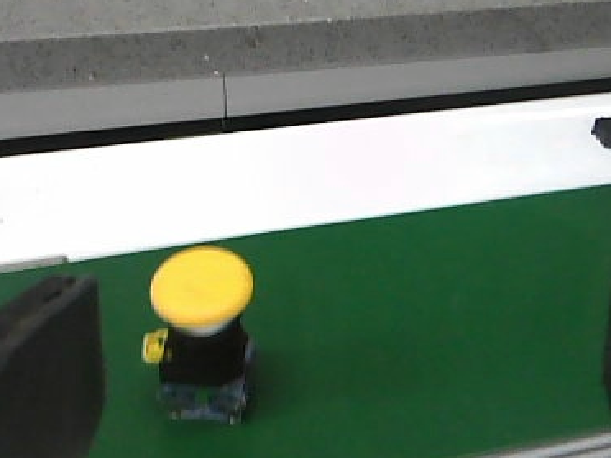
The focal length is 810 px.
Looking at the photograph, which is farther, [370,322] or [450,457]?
[370,322]

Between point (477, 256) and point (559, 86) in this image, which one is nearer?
point (477, 256)

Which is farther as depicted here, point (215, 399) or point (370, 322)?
point (370, 322)

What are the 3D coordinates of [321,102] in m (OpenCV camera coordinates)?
(0.012, -0.096, 0.612)

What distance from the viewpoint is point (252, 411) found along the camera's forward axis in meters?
0.36

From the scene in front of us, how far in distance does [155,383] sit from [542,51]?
387mm

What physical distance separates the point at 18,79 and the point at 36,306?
1.606 feet

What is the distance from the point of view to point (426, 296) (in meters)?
0.41

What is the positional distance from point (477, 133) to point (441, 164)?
50 mm

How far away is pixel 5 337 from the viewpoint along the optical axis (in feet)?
0.31

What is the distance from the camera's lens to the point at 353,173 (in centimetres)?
58.2

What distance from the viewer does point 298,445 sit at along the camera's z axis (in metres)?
0.35

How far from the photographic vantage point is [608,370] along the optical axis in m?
0.11

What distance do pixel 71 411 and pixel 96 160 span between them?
50.3 centimetres

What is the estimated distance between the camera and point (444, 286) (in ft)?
1.37

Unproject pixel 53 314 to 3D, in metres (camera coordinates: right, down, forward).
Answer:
(-0.029, 0.010, 0.099)

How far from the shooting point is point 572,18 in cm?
57.9
